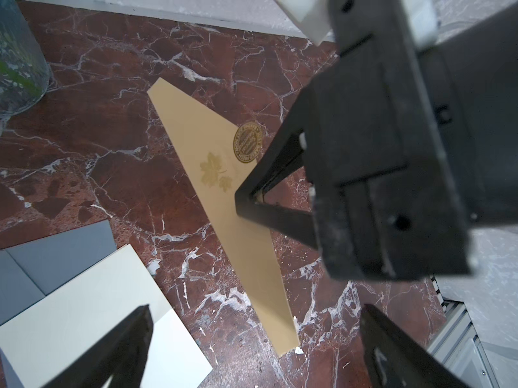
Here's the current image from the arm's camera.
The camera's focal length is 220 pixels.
lateral move to align with the gold seal:
Left by 0.4 cm
fingertip-to-grey sheet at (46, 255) lateral offset:
Left by 22.8 cm
vertical error from the tool axis to the gold seal, wrist view:
Up by 5.0 cm
approach-axis distance from the jaw tips to the gold seal:
8.4 cm
fingertips to the grey sheet along approach axis:
12.1 cm
